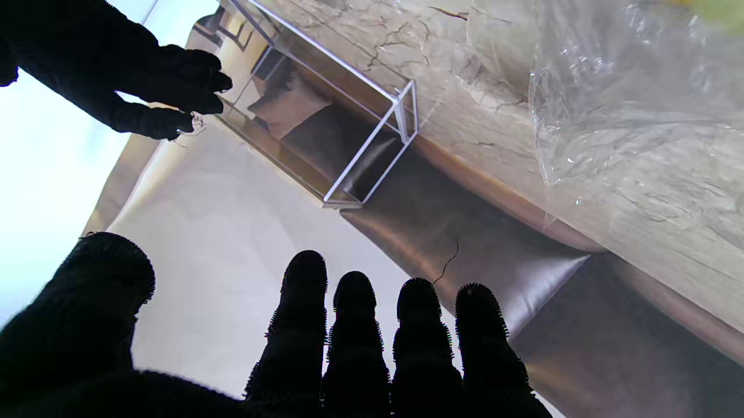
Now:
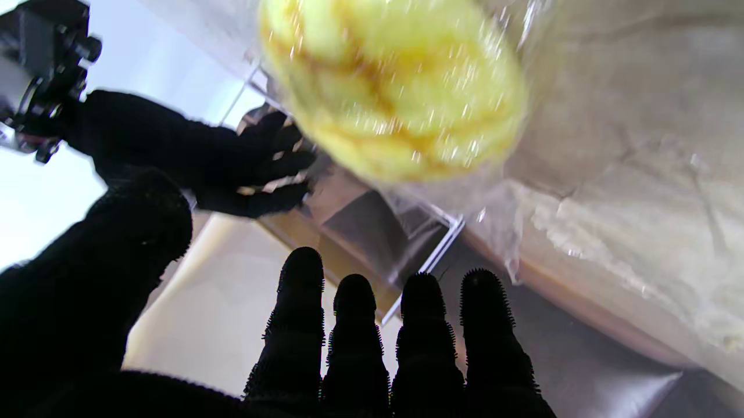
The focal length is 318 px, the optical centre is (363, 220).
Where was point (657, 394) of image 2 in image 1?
[567, 272]
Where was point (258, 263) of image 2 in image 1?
[215, 181]
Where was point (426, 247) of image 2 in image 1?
[380, 158]
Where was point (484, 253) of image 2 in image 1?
[433, 161]
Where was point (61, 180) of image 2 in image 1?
out of view
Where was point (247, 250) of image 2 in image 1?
[204, 169]
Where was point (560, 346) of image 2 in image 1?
[491, 239]
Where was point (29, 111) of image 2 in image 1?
out of view
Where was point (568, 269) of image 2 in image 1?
[499, 156]
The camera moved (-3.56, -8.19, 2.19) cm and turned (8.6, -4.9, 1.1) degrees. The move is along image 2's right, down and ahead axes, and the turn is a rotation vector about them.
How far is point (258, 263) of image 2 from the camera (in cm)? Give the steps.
Same point in image 1: (215, 181)
Lens distortion: small
Without the rotation = (215, 181) rotated by (-8.6, 4.9, -1.1) degrees = (247, 232)
Disparity in y = 232 - 263 = -31 px
Pixels from centre = 232 - 220 = 12 px
Depth = (focal length × move down - pixels from centre × move ahead) / disparity = (318 × (-8.19) - 12 × 2.19) / (-31) = (-2604.42 - 26.28) / (-31) = -2630.7 / (-31) = 84.9 cm
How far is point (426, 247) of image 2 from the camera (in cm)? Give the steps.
Same point in image 1: (380, 158)
Lens distortion: small
Without the rotation = (380, 158) rotated by (-8.6, 4.9, -1.1) degrees = (406, 206)
Disparity in y = 206 - 247 = -41 px
Pixels from centre = 206 - 220 = -14 px
Depth = (focal length × move down - pixels from centre × move ahead) / disparity = (318 × (-8.19) - (-14) × 2.19) / (-41) = (-2604.42 - (-30.66)) / (-41) = -2573.76 / (-41) = 62.8 cm
